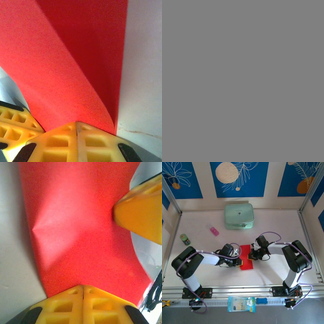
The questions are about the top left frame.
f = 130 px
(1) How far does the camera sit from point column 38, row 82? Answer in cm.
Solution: That's 9.5 centimeters.
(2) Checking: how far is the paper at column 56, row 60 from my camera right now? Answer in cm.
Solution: That's 7.2 centimeters.
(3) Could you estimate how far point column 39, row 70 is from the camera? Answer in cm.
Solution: Maybe 8.6 centimeters.
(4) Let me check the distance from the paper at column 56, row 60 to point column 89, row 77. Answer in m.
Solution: approx 0.021 meters
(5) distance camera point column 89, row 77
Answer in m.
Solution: Looks like 0.065 meters.
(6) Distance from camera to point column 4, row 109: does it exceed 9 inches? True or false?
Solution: false
